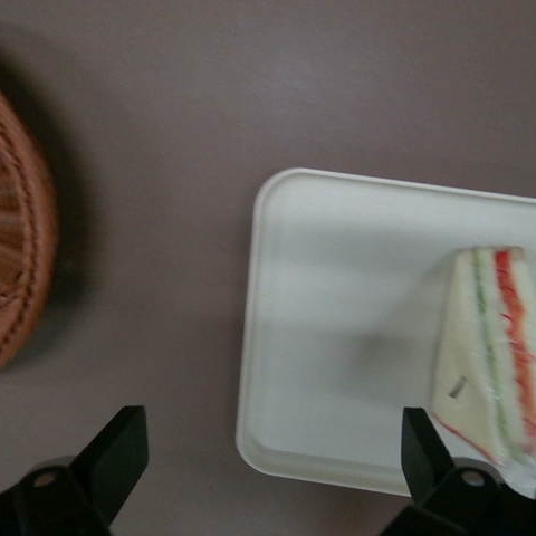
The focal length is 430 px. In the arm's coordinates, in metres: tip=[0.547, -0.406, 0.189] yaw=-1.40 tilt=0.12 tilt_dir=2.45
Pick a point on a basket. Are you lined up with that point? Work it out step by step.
Basket: pixel (2, 211)
Spot straight below the gripper: (313, 283)
Gap right in the image ≈ -0.240 m
Gap up in the image ≈ 0.061 m
Image right, in the arm's axes = (cos(yaw), sin(yaw)) = (cos(-1.40), sin(-1.40)) = (0.170, -0.985)
Image up, in the arm's axes = (-sin(yaw), cos(yaw)) = (0.985, 0.170)
Move = gap right × image right + gap up × image up = -0.240 × (0.170, -0.985) + 0.061 × (0.985, 0.170) = (0.019, 0.247) m
New position = tip + move = (0.547, -0.406) + (0.019, 0.247) = (0.566, -0.159) m
Length of the move = √(0.019² + 0.247²) = 0.248 m
Lined up (within 0.02 m)? 0.248 ≥ 0.02, so no
